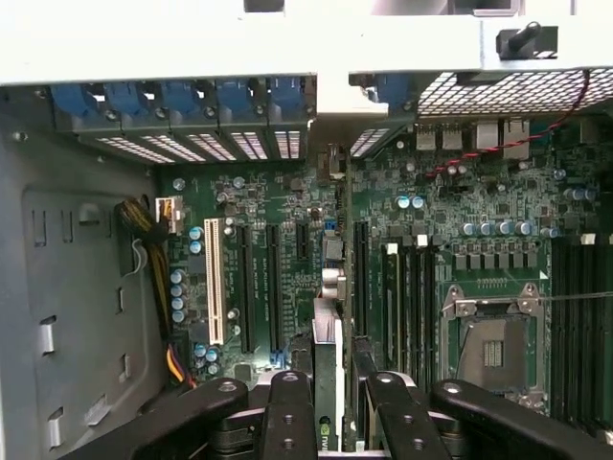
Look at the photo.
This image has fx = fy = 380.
camera to the surface at (455,292) distance pls
Use cm.
27.1

camera to the motherboard @ (287,206) distance pls
Use cm.
26.5

camera to the surface at (122,89) distance pls
Use cm.
13.9

